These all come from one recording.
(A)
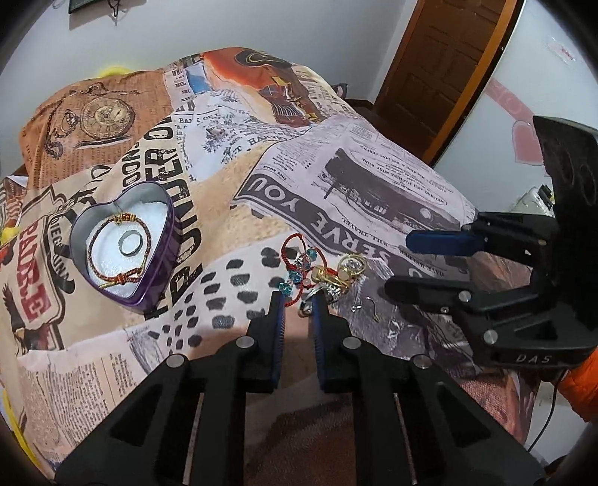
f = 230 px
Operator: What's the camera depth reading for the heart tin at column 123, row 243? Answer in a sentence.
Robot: The camera is 13.8 cm from the heart tin at column 123, row 243.
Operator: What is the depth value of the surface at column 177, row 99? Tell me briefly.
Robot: About 40.1 cm.
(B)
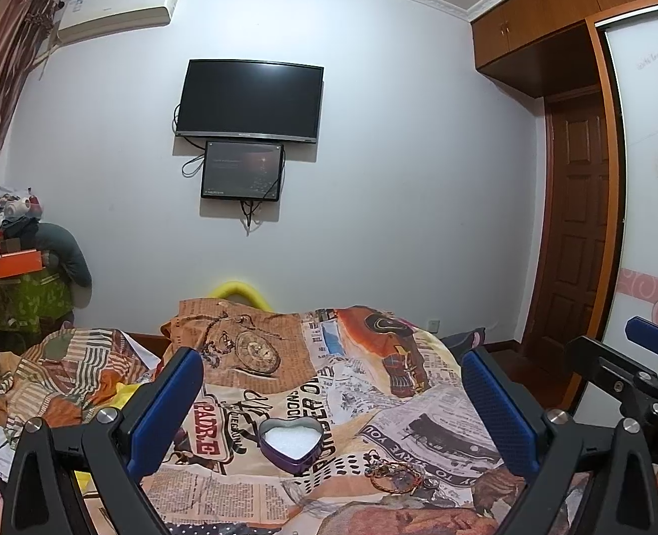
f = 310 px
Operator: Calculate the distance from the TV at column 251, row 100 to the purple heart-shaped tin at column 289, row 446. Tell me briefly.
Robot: It's about 149.2 cm.
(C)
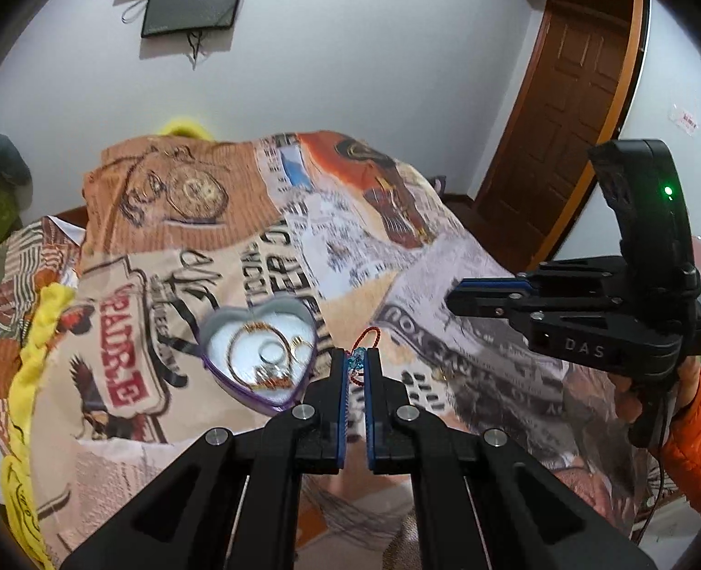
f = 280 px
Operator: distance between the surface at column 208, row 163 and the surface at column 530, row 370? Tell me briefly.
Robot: It's about 66.5 cm.
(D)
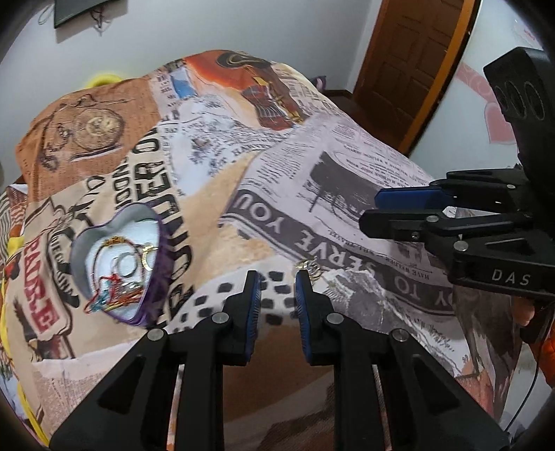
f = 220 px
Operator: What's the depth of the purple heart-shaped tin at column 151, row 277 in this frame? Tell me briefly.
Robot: It's roughly 13.3 cm from the lens.
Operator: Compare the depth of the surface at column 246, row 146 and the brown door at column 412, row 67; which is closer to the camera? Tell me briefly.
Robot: The surface at column 246, row 146 is closer.
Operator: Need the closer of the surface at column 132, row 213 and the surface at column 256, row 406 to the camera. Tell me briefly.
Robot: Pretty sure it's the surface at column 256, row 406.
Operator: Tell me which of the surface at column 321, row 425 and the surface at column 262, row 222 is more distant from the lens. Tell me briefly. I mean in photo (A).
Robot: The surface at column 262, row 222 sits farther back.
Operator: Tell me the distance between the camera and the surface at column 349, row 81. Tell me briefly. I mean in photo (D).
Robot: Somewhere near 171.8 cm.
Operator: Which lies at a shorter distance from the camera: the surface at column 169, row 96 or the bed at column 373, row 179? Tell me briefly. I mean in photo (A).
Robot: The bed at column 373, row 179 is closest.
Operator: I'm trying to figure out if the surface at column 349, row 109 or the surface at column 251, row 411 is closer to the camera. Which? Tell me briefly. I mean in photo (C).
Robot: The closer one is the surface at column 251, row 411.
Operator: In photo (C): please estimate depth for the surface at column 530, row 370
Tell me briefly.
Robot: I'd say 23.9 cm.
